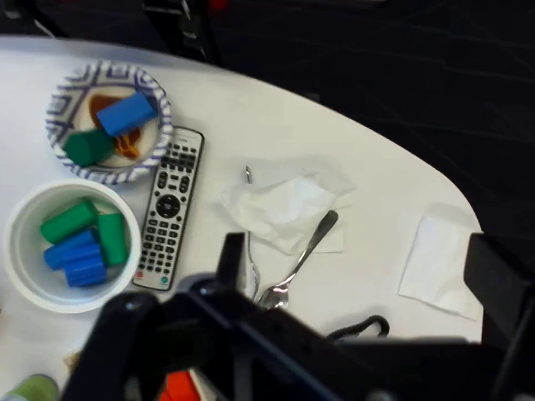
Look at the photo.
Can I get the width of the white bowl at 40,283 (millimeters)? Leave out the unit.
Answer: 151
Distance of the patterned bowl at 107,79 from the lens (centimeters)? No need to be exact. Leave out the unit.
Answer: 51
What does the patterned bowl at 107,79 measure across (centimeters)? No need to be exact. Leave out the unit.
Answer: 15
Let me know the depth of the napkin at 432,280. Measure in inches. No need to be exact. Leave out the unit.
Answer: 22
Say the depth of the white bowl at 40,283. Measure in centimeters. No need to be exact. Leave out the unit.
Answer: 48
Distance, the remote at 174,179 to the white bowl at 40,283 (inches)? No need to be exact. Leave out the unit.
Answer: 8
